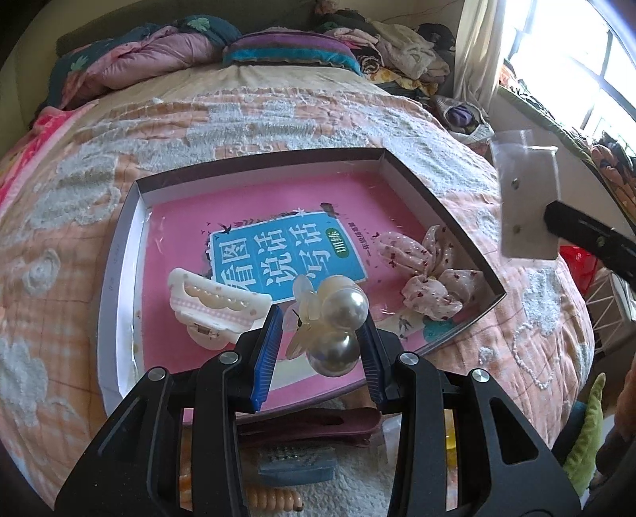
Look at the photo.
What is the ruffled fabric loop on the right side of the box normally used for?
It looks like a scrunchie, which is used to tie back hair.
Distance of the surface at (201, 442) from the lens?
That's 41 mm.
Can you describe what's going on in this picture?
A black two-fingered gripper is reaching over a shallow box on a bed with a peach and white patterned cover, closing in on a hair clip with large pearl-like beads. The box has a pink bottom and also holds a white claw clip and a patterned scrunchie. Folded bedding and piles of clothes are at the far end of the bed, and a bright window is on the right.
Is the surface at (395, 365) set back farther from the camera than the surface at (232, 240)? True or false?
false
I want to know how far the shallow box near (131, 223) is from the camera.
Looks like 181 mm.
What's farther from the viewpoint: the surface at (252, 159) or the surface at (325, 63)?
the surface at (325, 63)
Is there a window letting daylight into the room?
Yes, there is a bright window at the upper right.
